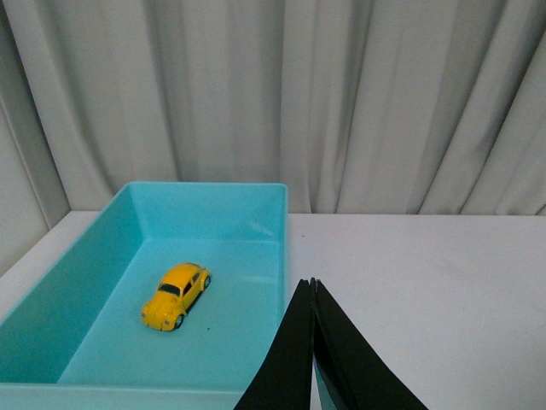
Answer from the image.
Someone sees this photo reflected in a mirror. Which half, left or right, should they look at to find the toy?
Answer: right
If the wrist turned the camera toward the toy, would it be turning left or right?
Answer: left
